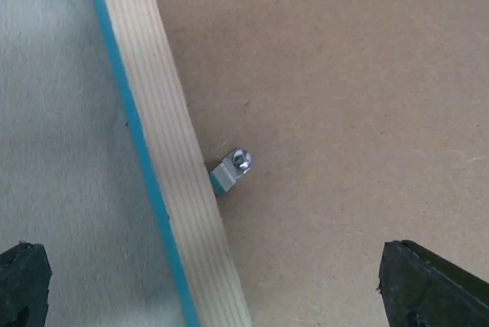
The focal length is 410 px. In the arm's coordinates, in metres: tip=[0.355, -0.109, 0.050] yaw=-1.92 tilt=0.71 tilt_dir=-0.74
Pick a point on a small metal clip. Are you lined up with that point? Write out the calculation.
Small metal clip: at (238, 162)
Where the gripper would land, going straight down: (184, 253)
Offset right in the picture ≈ 0.020 m
Offset up in the picture ≈ 0.027 m
Picture right, in the arm's axes = (cos(yaw), sin(yaw)) = (cos(-1.92), sin(-1.92)) = (-0.342, -0.940)
Picture up, in the arm's axes = (-sin(yaw), cos(yaw)) = (0.940, -0.342)
Move = offset right × picture right + offset up × picture up = 0.020 × (-0.342, -0.940) + 0.027 × (0.940, -0.342) = (0.019, -0.028) m
New position = tip + move = (0.355, -0.109) + (0.019, -0.028) = (0.374, -0.137) m
Length of the move = √(0.019² + (-0.028)²) = 0.034 m
Lined up (within 0.02 m)? 0.034 ≥ 0.02, so no
